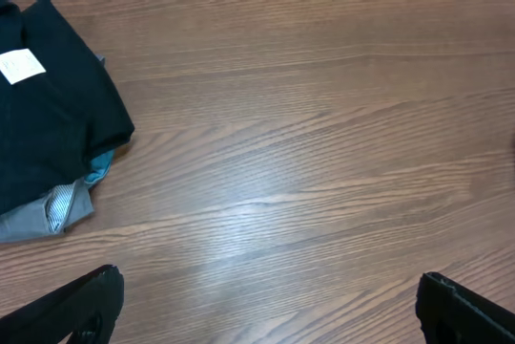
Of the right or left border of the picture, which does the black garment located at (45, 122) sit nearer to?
Left
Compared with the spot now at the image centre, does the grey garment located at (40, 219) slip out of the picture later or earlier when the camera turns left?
Later
